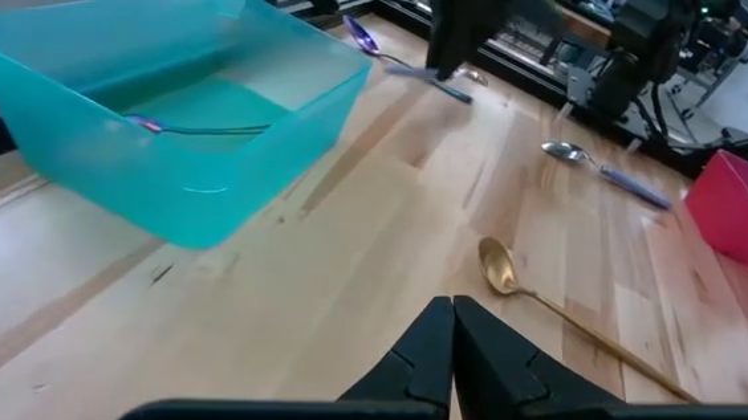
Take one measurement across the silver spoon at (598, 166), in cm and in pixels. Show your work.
True size: about 16.0 cm
Opposite edges: (548, 142), (669, 201)
Size in the image = sqrt((669 - 548)^2 + (201 - 142)^2) = 135 px
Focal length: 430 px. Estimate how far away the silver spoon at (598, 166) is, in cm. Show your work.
Depth = focal length * true size / size in the image = 430 * 16.0 / 135 = 51.0 cm
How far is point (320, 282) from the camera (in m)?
0.233
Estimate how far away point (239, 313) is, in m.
0.201
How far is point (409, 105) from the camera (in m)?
0.437
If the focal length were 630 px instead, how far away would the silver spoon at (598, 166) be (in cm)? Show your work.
Depth = focal length * true size / size in the image = 630 * 16.0 / 135 = 74.7 cm
